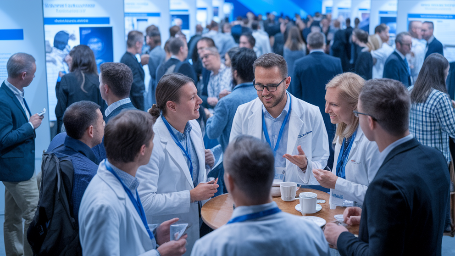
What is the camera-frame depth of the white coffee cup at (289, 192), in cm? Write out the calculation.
Opposite edges: (288, 181), (288, 201)
Actual size across the view ≈ 10.4 cm
Size in pixels = 201 - 181 = 20 px
Focal length ≈ 440 px
Depth = focal length × actual size / size in pixels = 440 × 10.4 / 20 = 228.8 cm
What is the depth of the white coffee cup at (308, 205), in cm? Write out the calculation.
Opposite edges: (304, 192), (304, 215)
Actual size across the view ≈ 11.3 cm
Size in pixels = 215 - 192 = 23 px
Depth = focal length × actual size / size in pixels = 440 × 11.3 / 23 = 216.2 cm
